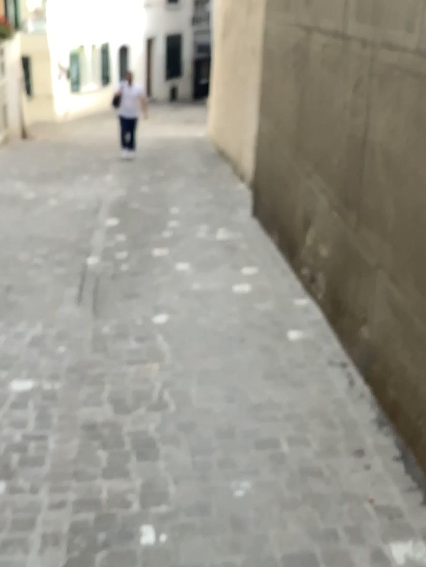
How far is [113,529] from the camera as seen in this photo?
2.64 m

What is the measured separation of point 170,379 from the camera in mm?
3834

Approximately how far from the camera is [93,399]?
11.9 feet

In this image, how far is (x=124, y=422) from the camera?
11.1 ft

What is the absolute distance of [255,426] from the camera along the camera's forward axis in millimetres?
3331

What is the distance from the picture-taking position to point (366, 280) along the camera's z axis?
3.71 m

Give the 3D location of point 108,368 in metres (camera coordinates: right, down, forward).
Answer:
(-0.49, 0.40, 3.99)

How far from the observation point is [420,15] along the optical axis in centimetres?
293

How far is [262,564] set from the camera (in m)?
2.44

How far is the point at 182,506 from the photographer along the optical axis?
276 cm

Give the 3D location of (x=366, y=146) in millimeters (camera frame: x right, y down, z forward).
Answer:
(700, -626, 3740)

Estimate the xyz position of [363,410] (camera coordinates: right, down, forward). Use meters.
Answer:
(0.62, 0.53, 3.46)
